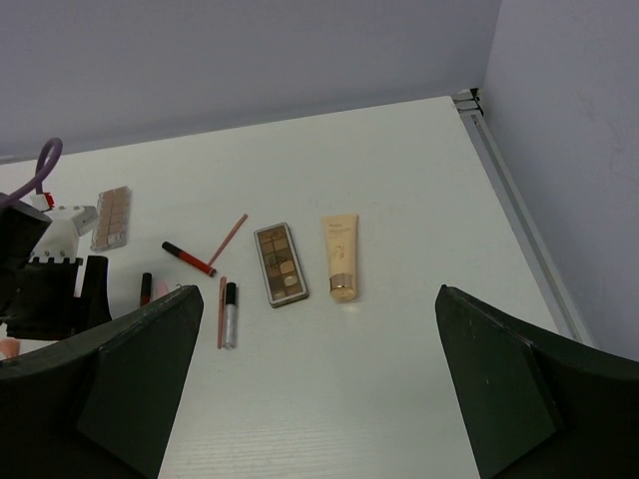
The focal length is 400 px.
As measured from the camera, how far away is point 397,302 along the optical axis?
0.49 metres

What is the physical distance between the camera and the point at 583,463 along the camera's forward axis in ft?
0.22

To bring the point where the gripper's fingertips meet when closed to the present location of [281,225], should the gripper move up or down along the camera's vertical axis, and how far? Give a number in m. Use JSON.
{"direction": "up", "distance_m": 0.040}

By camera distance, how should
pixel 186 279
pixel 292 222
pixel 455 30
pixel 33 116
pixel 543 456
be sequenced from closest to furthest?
pixel 543 456 < pixel 186 279 < pixel 292 222 < pixel 455 30 < pixel 33 116

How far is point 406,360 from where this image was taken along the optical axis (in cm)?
44.8

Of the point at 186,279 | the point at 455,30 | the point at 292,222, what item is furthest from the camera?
the point at 455,30

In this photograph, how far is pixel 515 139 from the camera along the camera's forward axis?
2.075 feet

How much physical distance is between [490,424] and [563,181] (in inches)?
20.30

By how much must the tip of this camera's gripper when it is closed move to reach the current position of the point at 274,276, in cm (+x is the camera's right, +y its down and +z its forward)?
(-5.7, 3.2, 38.4)

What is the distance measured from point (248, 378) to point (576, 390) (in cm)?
43.7

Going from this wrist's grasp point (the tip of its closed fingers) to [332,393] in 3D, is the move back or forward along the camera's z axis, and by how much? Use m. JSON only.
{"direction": "forward", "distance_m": 0.289}

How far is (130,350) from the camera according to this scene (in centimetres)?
9.4

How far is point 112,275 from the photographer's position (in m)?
0.58

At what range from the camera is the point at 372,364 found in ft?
1.48

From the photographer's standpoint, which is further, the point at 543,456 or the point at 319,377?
the point at 319,377

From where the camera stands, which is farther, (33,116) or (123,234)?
(33,116)

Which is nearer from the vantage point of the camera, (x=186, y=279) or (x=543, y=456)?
(x=543, y=456)

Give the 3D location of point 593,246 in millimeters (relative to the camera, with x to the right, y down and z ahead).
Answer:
(334, 11, 468)

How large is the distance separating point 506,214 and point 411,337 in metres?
0.24

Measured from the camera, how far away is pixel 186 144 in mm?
743

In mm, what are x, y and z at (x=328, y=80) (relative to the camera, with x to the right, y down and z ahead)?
(24, -290, 722)

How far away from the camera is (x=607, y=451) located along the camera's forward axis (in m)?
0.06

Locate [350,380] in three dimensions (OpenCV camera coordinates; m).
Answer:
(0.040, 0.161, 0.444)

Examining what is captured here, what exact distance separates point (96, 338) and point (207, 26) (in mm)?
661

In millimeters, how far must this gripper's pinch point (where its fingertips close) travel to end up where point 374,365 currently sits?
333

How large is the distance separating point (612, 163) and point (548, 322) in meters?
0.19

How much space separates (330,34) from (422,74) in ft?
0.62
